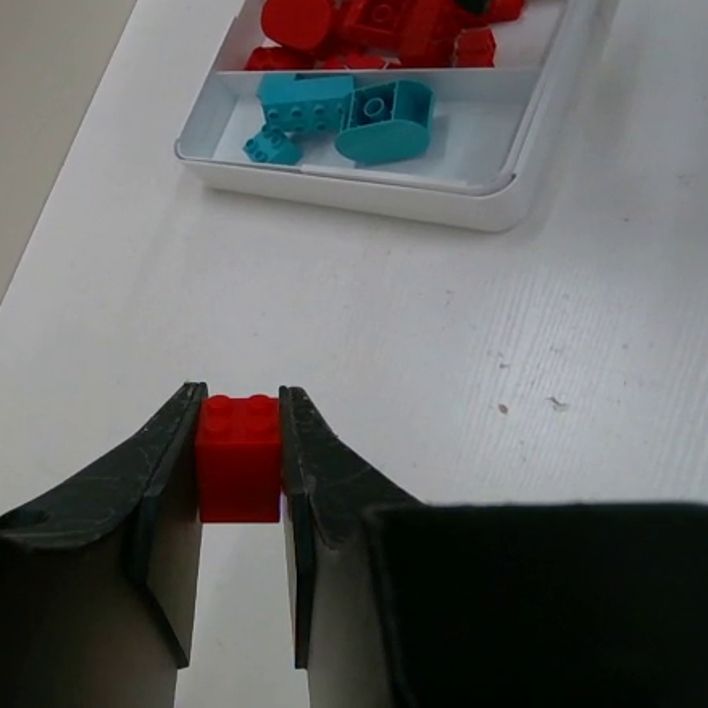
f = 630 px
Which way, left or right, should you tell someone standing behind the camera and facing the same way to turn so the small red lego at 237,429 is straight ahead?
left
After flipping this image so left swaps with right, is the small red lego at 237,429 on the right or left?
right
